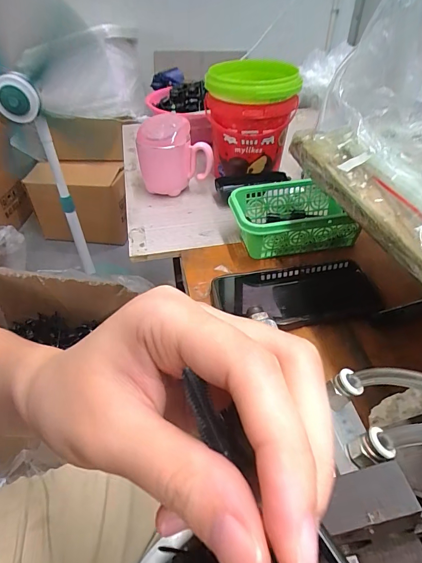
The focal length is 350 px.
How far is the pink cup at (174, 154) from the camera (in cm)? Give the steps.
Edge pixels: (173, 113), (173, 196)
Physical size ≈ 12.7 cm
Size in pixels = 196 - 113 = 83 px
Distance from the camera = focal length · physical size / size in pixels = 350 · 12.7 / 83 = 53.6 cm
